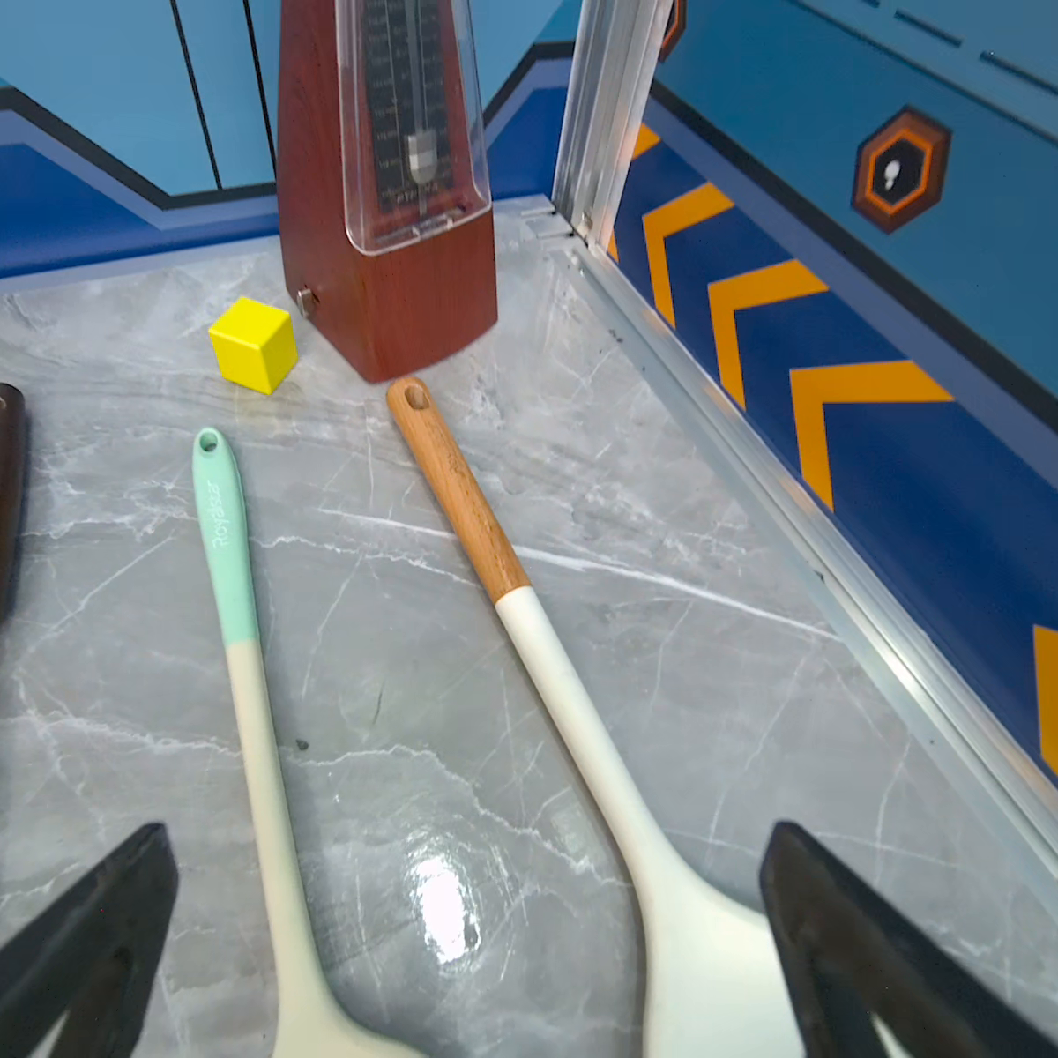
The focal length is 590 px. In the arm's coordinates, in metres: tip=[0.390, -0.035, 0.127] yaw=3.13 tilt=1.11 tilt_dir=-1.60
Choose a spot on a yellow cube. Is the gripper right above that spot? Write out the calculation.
Yellow cube: pixel (252, 347)
Spot straight below the gripper: (450, 926)
Gap right in the picture ≈ -0.104 m
Gap up in the picture ≈ 0.217 m
Picture right, in the arm's axes = (cos(yaw), sin(yaw)) = (cos(3.13), sin(3.13)) = (-1.000, 0.012)
Picture up, in the arm's axes = (-sin(yaw), cos(yaw)) = (-0.012, -1.000)
Move = gap right × picture right + gap up × picture up = -0.104 × (-1.000, 0.012) + 0.217 × (-0.012, -1.000) = (0.101, -0.218) m
Goal = tip + move = (0.390, -0.035) + (0.101, -0.218) = (0.491, -0.253) m
Length of the move = √(0.101² + (-0.218)²) = 0.240 m
Lined up (within 0.02 m)? 0.240 ≥ 0.02, so no
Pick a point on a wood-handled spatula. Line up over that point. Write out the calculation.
Wood-handled spatula: pixel (555, 659)
Spot straight below the gripper: (450, 926)
Gap right in the picture ≈ 0.037 m
Gap up in the picture ≈ 0.079 m
Picture right, in the arm's axes = (cos(yaw), sin(yaw)) = (cos(3.13), sin(3.13)) = (-1.000, 0.012)
Picture up, in the arm's axes = (-sin(yaw), cos(yaw)) = (-0.012, -1.000)
Move = gap right × picture right + gap up × picture up = 0.037 × (-1.000, 0.012) + 0.079 × (-0.012, -1.000) = (-0.038, -0.079) m
Goal = tip + move = (0.390, -0.035) + (-0.038, -0.079) = (0.352, -0.114) m
Length of the move = √((-0.038)² + (-0.079)²) = 0.088 m
Lined up to begin with (within 0.02 m)? 0.088 ≥ 0.02, so no
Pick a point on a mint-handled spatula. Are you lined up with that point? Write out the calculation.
Mint-handled spatula: pixel (273, 778)
Spot straight below the gripper: (450, 926)
Gap right in the picture ≈ -0.061 m
Gap up in the picture ≈ 0.037 m
Picture right, in the arm's axes = (cos(yaw), sin(yaw)) = (cos(3.13), sin(3.13)) = (-1.000, 0.012)
Picture up, in the arm's axes = (-sin(yaw), cos(yaw)) = (-0.012, -1.000)
Move = gap right × picture right + gap up × picture up = -0.061 × (-1.000, 0.012) + 0.037 × (-0.012, -1.000) = (0.061, -0.038) m
Goal = tip + move = (0.390, -0.035) + (0.061, -0.038) = (0.451, -0.073) m
Length of the move = √(0.061² + (-0.038)²) = 0.072 m
Lined up (within 0.02 m)? 0.072 ≥ 0.02, so no
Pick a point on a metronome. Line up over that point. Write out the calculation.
Metronome: pixel (387, 276)
Spot straight below the gripper: (450, 926)
Gap right in the picture ≈ -0.040 m
Gap up in the picture ≈ 0.240 m
Picture right, in the arm's axes = (cos(yaw), sin(yaw)) = (cos(3.13), sin(3.13)) = (-1.000, 0.012)
Picture up, in the arm's axes = (-sin(yaw), cos(yaw)) = (-0.012, -1.000)
Move = gap right × picture right + gap up × picture up = -0.040 × (-1.000, 0.012) + 0.240 × (-0.012, -1.000) = (0.037, -0.240) m
Goal = tip + move = (0.390, -0.035) + (0.037, -0.240) = (0.427, -0.275) m
Length of the move = √(0.037² + (-0.240)²) = 0.243 m
Lined up to begin with (within 0.02 m)? 0.243 ≥ 0.02, so no
